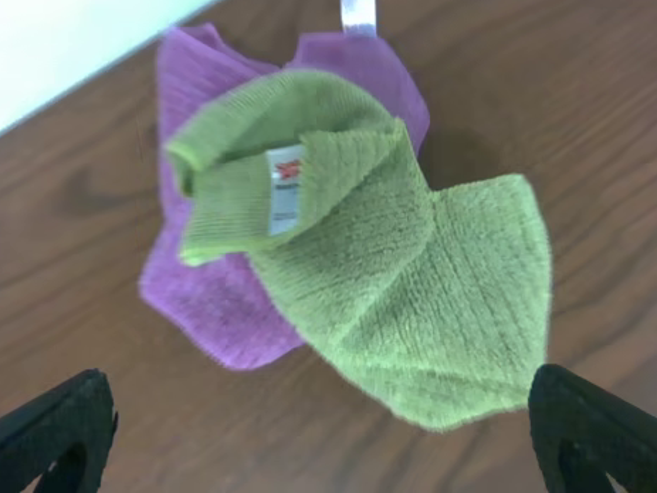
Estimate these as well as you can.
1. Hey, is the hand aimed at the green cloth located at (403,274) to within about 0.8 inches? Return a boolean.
false
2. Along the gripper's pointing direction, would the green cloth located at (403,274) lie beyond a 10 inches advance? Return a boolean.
false
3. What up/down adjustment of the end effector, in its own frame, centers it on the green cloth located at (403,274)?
down by 1.1 inches
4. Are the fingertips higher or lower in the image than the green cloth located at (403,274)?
lower
